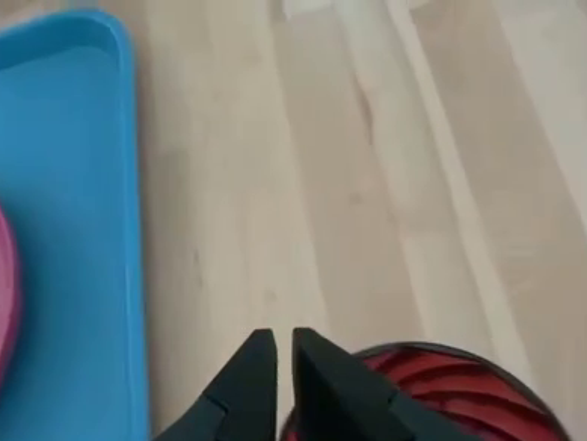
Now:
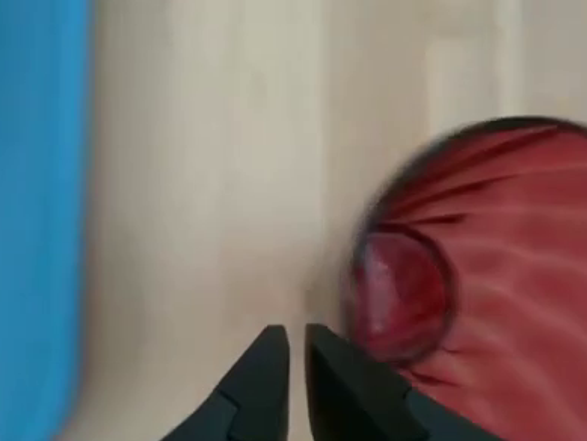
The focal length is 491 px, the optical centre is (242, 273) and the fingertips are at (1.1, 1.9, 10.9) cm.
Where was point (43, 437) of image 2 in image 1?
out of view
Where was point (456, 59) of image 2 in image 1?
[428, 249]
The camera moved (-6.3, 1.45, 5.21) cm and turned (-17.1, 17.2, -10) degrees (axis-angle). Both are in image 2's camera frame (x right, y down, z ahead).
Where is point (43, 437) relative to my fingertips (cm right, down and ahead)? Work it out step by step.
Match in image 1: out of view, so can't triangulate
Depth by eye ≈ 20.0 cm
Right of the camera = (x - centre x) * depth / focal length = (43 - 242) * 20.0 / 491 = -8.1 cm
Down from the camera = (y - centre y) * depth / focal length = (437 - 273) * 20.0 / 491 = 6.7 cm
From the fingertips = (right, down, depth) - fingertips = (-8.1, 6.7, 20.0) - (1.1, 1.9, 10.9) = (-9.2, 4.8, 9.1) cm
Between the fingers? no
